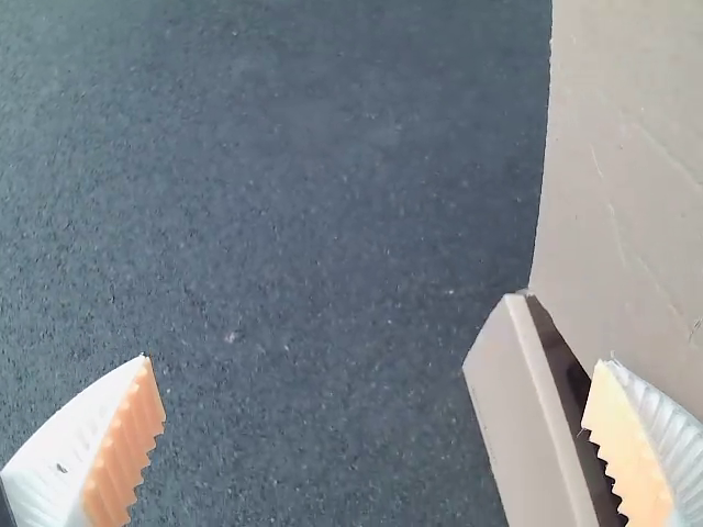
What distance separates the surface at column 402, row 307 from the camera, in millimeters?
251 mm
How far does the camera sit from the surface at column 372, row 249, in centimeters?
25.8 cm
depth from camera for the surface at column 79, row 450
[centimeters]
9.2 cm
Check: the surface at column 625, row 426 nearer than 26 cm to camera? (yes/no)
yes
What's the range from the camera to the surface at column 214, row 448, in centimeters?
23.0 cm
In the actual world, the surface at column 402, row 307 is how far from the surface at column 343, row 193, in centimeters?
5.7 cm
